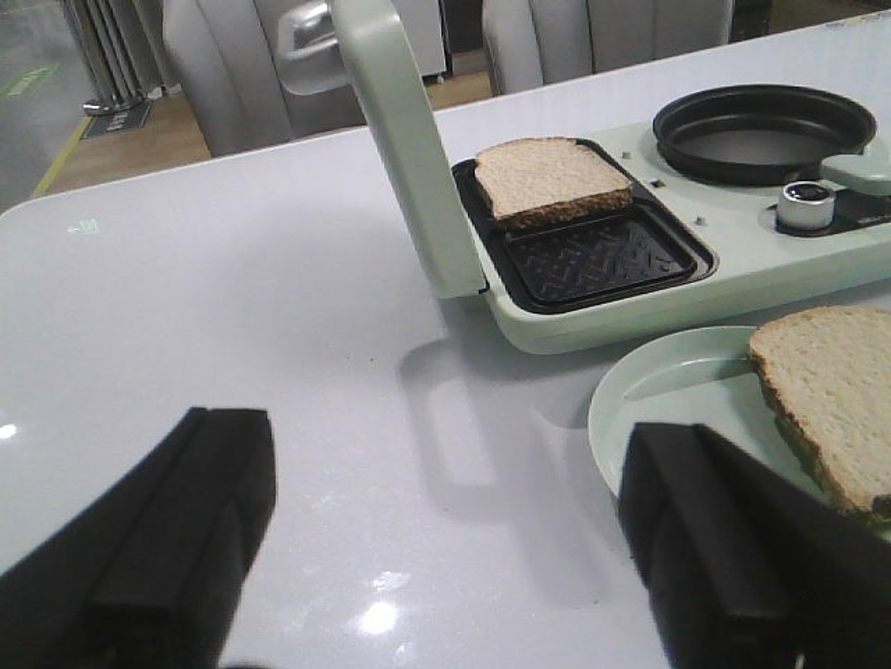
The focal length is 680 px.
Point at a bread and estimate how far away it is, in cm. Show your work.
Position in the image: (549, 180)
Endpoints: (480, 190), (615, 169)
Span in pixels = √((615 - 480)² + (190 - 169)²) = 137 px
Actual span ≈ 10.6 cm
Depth = focal length · actual span / span in pixels = 680 · 10.6 / 137 = 52.6 cm
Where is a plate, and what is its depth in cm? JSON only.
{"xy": [688, 377], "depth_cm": 43.5}
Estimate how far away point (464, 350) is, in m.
0.496
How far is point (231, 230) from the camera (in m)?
0.706
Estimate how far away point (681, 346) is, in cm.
44.1
